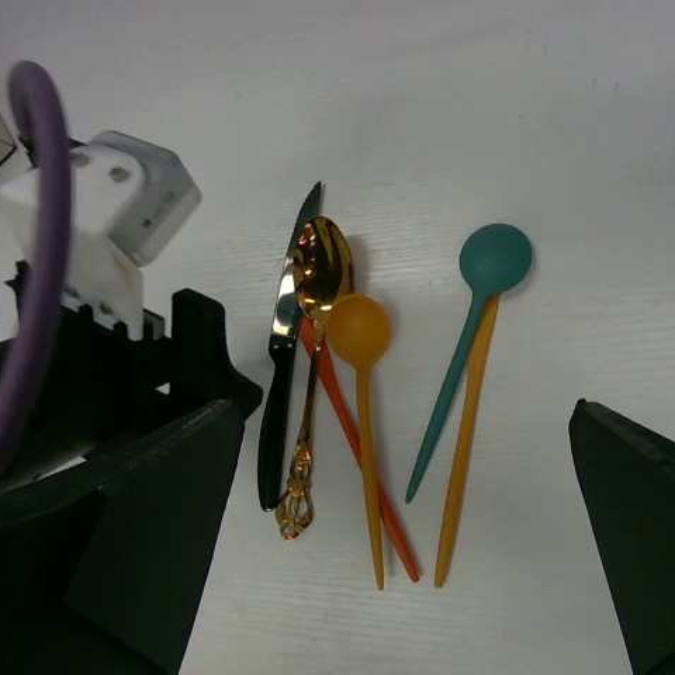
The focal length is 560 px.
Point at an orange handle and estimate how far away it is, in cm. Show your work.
Pixel: (466, 450)
Endpoints: (437, 587), (489, 299)
Span in the image = sqrt((489 - 437)**2 + (587 - 299)**2) = 293 px
Real span ~ 17.1 cm
Depth = focal length * real span / span in the image = 560 * 17.1 / 293 = 32.7 cm
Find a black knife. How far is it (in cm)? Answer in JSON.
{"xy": [283, 366], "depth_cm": 36.1}
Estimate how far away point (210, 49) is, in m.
0.40
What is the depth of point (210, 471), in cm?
12.8
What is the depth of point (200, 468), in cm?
12.2
